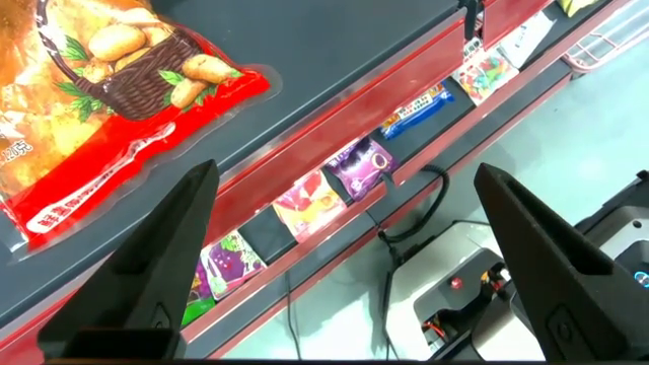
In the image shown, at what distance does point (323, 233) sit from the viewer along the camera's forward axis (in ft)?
2.079

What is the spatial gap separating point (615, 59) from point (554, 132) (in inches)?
15.35

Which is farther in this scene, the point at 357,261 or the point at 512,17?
the point at 357,261

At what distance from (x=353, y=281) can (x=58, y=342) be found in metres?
1.072

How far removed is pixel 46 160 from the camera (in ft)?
0.613

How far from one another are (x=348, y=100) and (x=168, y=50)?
11.6 centimetres

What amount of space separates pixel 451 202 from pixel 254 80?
1.044 m

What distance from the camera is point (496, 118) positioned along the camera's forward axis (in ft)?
3.641

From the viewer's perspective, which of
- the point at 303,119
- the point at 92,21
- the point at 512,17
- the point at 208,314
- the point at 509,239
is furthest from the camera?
the point at 208,314

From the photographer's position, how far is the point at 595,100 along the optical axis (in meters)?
1.199

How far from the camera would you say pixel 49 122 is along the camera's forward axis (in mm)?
179

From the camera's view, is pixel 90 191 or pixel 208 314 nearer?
pixel 90 191

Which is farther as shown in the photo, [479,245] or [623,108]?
[623,108]

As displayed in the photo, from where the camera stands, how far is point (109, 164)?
20.2 centimetres

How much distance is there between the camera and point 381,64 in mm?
235

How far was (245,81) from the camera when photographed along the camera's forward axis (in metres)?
0.222

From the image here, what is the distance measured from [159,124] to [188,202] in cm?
12.7

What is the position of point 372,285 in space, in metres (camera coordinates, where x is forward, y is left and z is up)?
(1.092, -0.165, -0.309)

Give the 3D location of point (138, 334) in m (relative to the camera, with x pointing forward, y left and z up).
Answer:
(0.065, 0.035, -0.028)

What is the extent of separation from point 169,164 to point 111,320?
0.168 metres

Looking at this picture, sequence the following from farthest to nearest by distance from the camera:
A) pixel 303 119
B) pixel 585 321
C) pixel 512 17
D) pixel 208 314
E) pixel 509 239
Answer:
1. pixel 208 314
2. pixel 512 17
3. pixel 303 119
4. pixel 509 239
5. pixel 585 321

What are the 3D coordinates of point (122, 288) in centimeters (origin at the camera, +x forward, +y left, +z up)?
(7.3, 4.3, -2.1)

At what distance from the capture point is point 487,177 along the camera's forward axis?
125 millimetres
